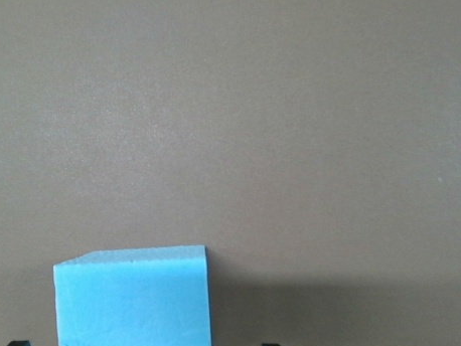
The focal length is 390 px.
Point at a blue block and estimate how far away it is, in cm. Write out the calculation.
Position in the image: (133, 314)
Endpoints: (59, 340), (209, 331)
Size in the image = √((209 - 59)² + (340 - 331)²) = 150 px
Real size ≈ 5.8 cm
Depth = focal length × real size / size in the image = 390 × 5.8 / 150 = 15.1 cm
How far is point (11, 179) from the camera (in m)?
0.216
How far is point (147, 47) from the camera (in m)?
0.211
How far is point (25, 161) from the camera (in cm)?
21.6
